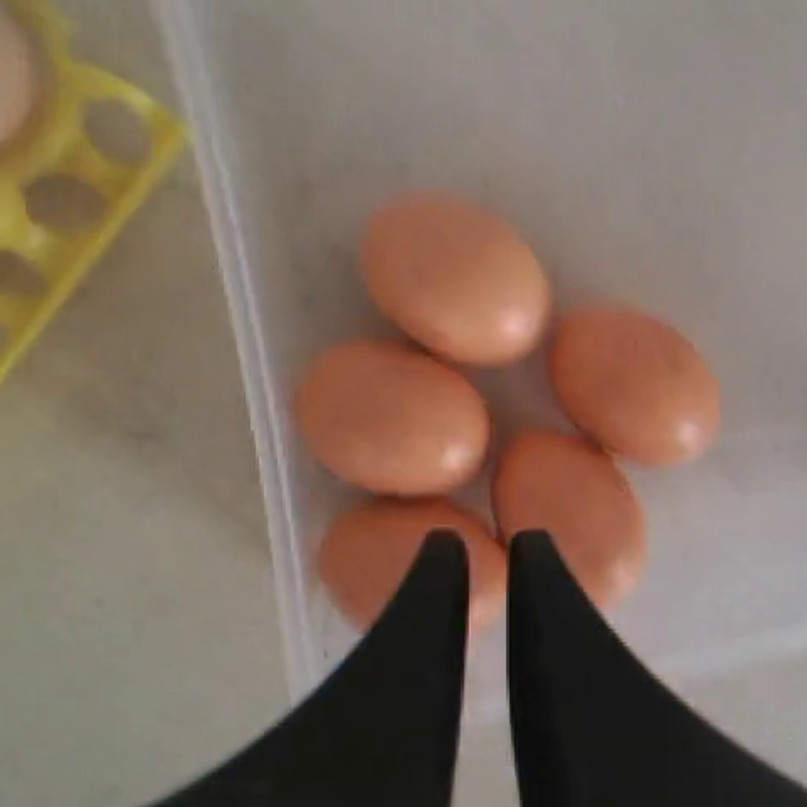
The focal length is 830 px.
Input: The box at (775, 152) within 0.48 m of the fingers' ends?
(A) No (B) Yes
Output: (B) Yes
